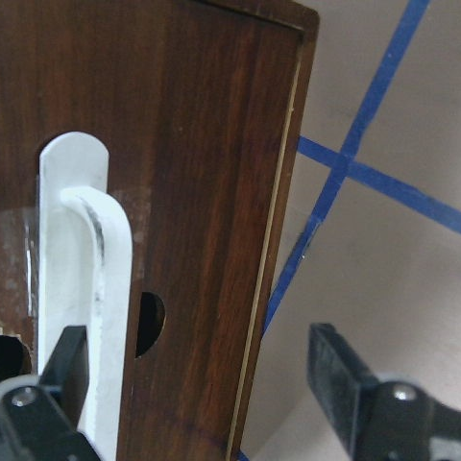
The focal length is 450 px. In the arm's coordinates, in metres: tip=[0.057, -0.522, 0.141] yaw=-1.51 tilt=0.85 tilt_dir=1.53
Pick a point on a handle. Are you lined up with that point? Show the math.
Handle: at (98, 282)
Where the gripper would land if lowered straight down: (378, 274)
Gap right in the picture ≈ -0.027 m
Gap up in the picture ≈ 0.020 m
Picture right, in the arm's axes = (cos(yaw), sin(yaw)) = (cos(-1.51), sin(-1.51)) = (0.061, -0.998)
Picture up, in the arm's axes = (-sin(yaw), cos(yaw)) = (0.998, 0.061)
Move = gap right × picture right + gap up × picture up = -0.027 × (0.061, -0.998) + 0.020 × (0.998, 0.061) = (0.018, 0.028) m
New position = tip + move = (0.057, -0.522) + (0.018, 0.028) = (0.075, -0.494) m
Distance to move = √(0.018² + 0.028²) = 0.033 m
Lined up (within 0.02 m)? 0.033 ≥ 0.02, so no
